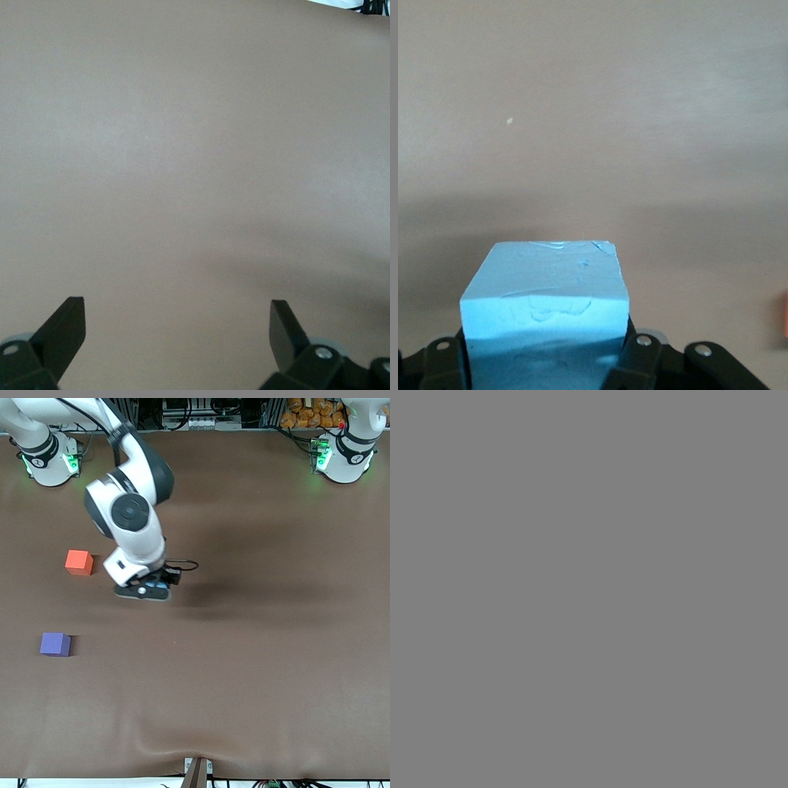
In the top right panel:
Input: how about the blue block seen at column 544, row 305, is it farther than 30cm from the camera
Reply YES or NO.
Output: NO
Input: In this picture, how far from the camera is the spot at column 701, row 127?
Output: 32.9cm from the camera.
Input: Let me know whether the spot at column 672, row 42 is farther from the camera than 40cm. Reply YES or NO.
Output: NO
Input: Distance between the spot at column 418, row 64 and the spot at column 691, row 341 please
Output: They're about 41.4cm apart.
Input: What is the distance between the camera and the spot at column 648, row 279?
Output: Looks like 34.7cm.
